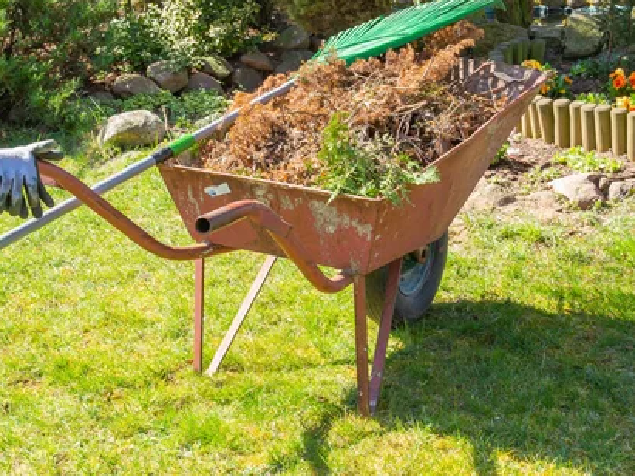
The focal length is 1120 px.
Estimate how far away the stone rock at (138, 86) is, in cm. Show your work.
Opposite edges: (111, 90), (158, 86)
True size ≈ 32.8 cm
Apparent size = √((158 − 111)² + (90 − 86)²) = 47 px
Depth = focal length × true size ÷ apparent size = 1120 × 32.8 ÷ 47 = 781.6 cm
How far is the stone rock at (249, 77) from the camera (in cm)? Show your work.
Opposite edges: (231, 78), (263, 78)
True size ≈ 23.6 cm
Apparent size = 263 − 231 = 32 px
Depth = focal length × true size ÷ apparent size = 1120 × 23.6 ÷ 32 = 826.0 cm
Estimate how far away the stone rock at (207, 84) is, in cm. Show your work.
Opposite edges: (188, 84), (223, 88)
True size ≈ 25.7 cm
Apparent size = √((223 − 188)² + (88 − 84)²) = 35 px
Depth = focal length × true size ÷ apparent size = 1120 × 25.7 ÷ 35 = 822.4 cm
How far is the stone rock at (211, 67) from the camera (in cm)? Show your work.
Opposite edges: (198, 58), (230, 75)
True size ≈ 27.1 cm
Apparent size = √((230 − 198)² + (75 − 58)²) = 36 px
Depth = focal length × true size ÷ apparent size = 1120 × 27.1 ÷ 36 = 843.1 cm
